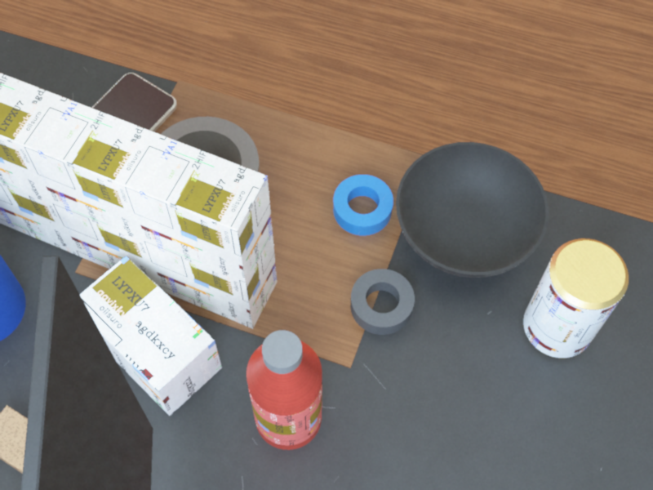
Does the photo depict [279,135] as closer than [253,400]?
No

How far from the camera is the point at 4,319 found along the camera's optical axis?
2.845 ft

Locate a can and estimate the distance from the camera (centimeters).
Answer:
[575, 297], 77.9 centimeters

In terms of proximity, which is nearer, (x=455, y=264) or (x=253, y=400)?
(x=253, y=400)

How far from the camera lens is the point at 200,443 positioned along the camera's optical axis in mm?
844

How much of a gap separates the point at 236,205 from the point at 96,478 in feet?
0.81

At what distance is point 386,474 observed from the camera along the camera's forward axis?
2.734ft

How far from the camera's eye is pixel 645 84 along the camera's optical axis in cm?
196.6

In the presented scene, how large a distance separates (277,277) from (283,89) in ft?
3.59

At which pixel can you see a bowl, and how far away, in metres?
(472, 209), 0.949 metres

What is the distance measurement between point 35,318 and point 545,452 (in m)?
0.49

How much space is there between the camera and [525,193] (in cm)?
93.1

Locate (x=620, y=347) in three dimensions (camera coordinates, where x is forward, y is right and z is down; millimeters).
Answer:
(889, 277, 96)

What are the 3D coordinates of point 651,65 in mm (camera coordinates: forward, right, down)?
(1988, 684, -377)

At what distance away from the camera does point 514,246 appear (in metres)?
0.92

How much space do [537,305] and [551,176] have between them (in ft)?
3.51

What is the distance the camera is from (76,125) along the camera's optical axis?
75.9cm

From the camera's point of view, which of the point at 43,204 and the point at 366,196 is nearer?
the point at 43,204

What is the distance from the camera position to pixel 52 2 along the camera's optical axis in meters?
2.05
